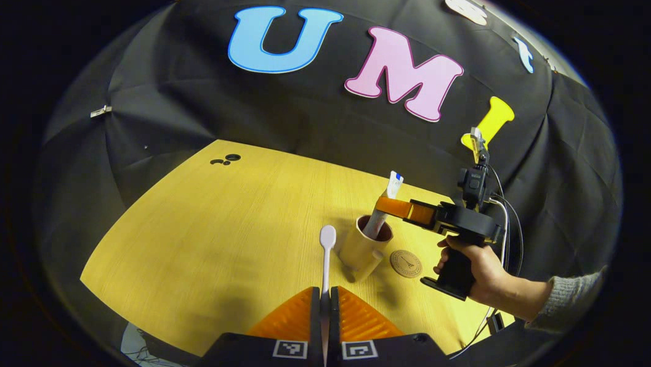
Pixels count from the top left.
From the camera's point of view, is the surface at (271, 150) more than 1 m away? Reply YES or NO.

NO.

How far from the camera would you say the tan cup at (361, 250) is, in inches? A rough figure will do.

Maybe 13 in.

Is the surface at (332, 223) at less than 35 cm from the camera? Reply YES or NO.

NO.

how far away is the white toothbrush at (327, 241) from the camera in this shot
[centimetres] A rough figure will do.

Close to 16 cm.

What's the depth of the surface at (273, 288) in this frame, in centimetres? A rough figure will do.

It's roughly 28 cm from the lens.

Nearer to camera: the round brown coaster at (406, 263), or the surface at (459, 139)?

The nearer one is the round brown coaster at (406, 263).

